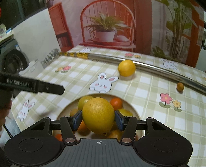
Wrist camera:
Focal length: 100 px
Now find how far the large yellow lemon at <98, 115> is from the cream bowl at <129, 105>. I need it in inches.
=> 4.6 inches
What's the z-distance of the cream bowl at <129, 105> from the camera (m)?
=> 0.213 metres
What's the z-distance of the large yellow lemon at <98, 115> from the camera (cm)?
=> 11.9 centimetres
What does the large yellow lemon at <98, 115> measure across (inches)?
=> 1.8 inches
